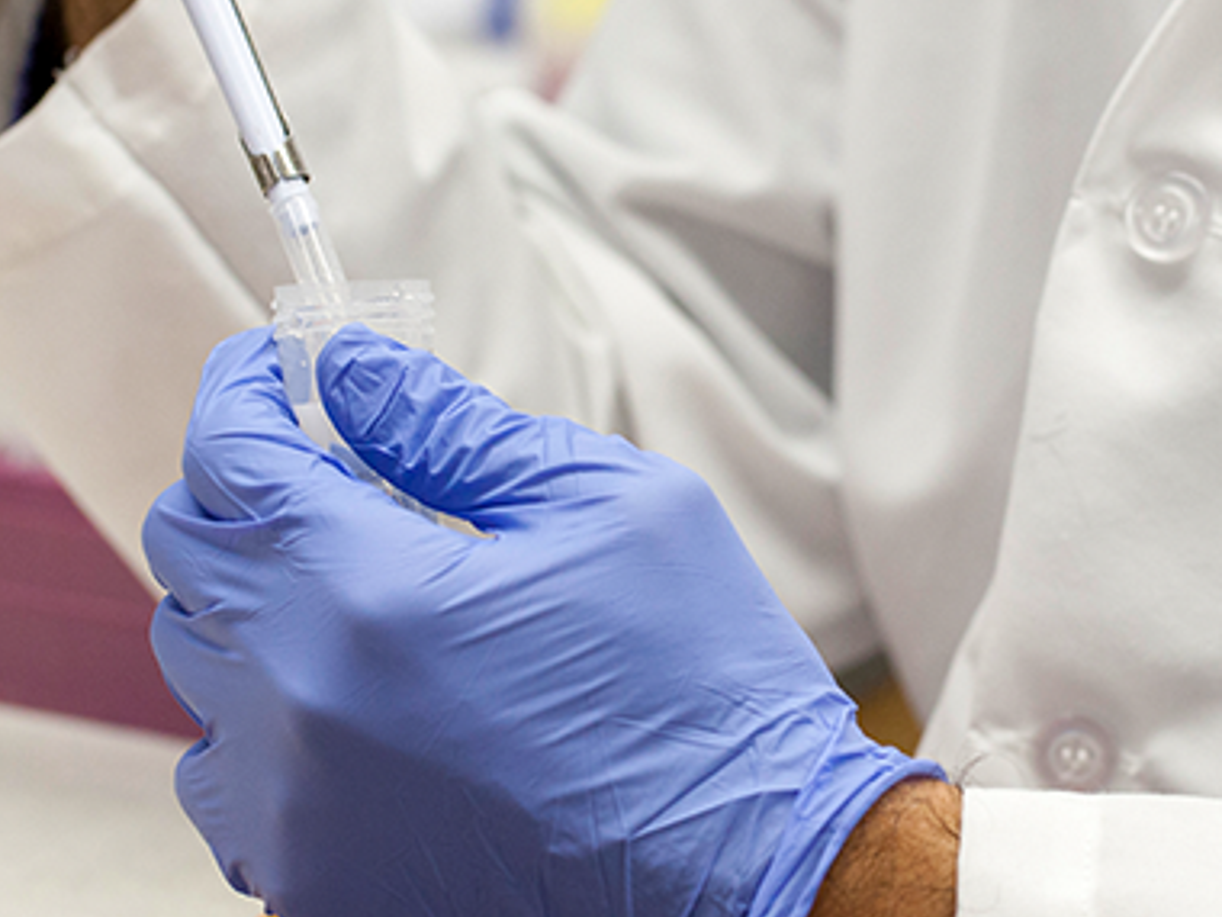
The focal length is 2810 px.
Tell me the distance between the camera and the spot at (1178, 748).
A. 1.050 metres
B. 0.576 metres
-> B. 0.576 metres
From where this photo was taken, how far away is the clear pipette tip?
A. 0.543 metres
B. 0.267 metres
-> A. 0.543 metres
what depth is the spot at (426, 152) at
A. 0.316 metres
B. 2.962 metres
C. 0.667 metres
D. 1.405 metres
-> C. 0.667 metres
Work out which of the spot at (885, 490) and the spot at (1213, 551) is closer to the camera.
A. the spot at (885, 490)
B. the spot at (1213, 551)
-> B. the spot at (1213, 551)
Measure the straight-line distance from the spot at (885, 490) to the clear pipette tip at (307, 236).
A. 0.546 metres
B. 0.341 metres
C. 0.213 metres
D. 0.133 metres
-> C. 0.213 metres
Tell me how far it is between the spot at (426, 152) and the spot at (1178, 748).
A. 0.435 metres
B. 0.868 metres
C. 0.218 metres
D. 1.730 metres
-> C. 0.218 metres
